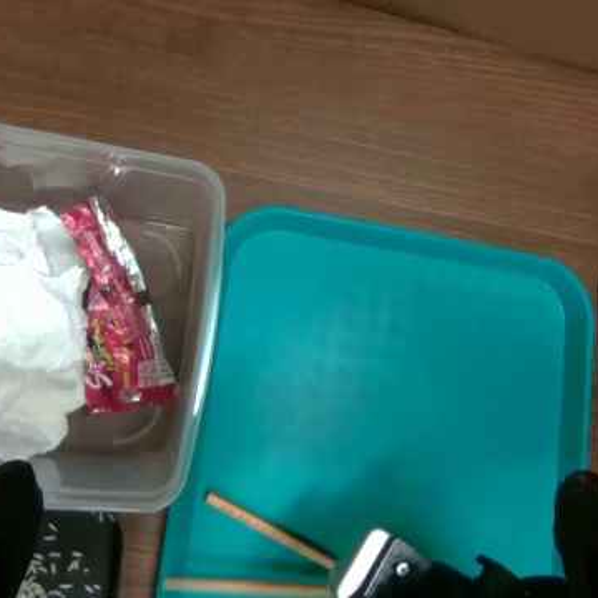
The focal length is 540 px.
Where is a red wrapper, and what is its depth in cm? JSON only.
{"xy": [127, 367], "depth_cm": 35.0}
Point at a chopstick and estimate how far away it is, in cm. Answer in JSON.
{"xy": [216, 500], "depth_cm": 36.2}
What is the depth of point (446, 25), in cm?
45.4
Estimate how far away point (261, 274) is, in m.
0.393
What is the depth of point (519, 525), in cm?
40.6
